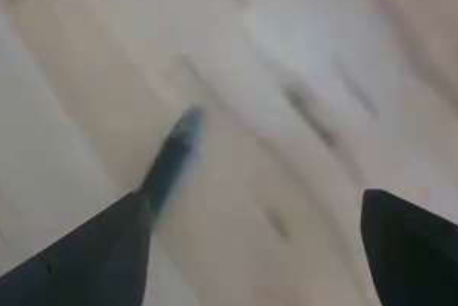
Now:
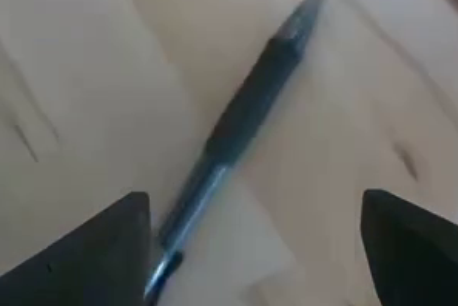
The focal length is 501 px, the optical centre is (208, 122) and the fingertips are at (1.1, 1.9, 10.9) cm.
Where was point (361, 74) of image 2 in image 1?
[236, 160]
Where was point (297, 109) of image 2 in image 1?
[192, 188]
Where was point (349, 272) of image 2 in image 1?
out of view
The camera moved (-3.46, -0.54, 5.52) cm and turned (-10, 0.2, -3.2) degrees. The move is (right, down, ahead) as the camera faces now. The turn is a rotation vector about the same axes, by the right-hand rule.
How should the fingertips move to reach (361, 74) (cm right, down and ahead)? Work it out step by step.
Same point in image 1: (236, 160)
Lens distortion: small
Corrected for the turn = (236, 160) rotated by (10, -0.2, 3.2) degrees = (235, 74)
Parallax in x = 235 - 361 = -126 px
Pixels from centre = 235 - 208 = 27 px
Depth = (focal length * move right - pixels from centre * move ahead) / parallax = (501 * (-3.46) - 27 * 5.52) / (-126) = (-1733.46 - 149.04) / (-126) = -1882.5 / (-126) = 14.9 cm
Right of the camera = (x - centre x) * depth / focal length = (361 - 208) * 14.9 / 501 = 4.6 cm
Down from the camera = (y - centre y) * depth / focal length = (74 - 122) * 14.9 / 501 = -1.4 cm
From the fingertips = (right, down, depth) - fingertips = (4.6, -1.4, 14.9) - (1.1, 1.9, 10.9) = (3.5, -3.3, 4.0) cm
Between the fingers? no
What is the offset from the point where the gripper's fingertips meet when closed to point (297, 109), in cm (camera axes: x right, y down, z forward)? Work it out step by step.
Same point in image 1: (192, 188)
Lens distortion: small
Corrected for the turn = (192, 188) rotated by (10, -0.2, 3.2) degrees = (189, 99)
Parallax in x = 189 - 297 = -108 px
Pixels from centre = 189 - 208 = -19 px
Depth = (focal length * move right - pixels from centre * move ahead) / parallax = (501 * (-3.46) - (-19) * 5.52) / (-108) = (-1733.46 - (-104.88)) / (-108) = -1628.58 / (-108) = 15.1 cm
Right of the camera = (x - centre x) * depth / focal length = (297 - 208) * 15.1 / 501 = 2.7 cm
Down from the camera = (y - centre y) * depth / focal length = (109 - 122) * 15.1 / 501 = -0.4 cm
From the fingertips = (right, down, depth) - fingertips = (2.7, -0.4, 15.1) - (1.1, 1.9, 10.9) = (1.6, -2.3, 4.2) cm
Between the fingers? no
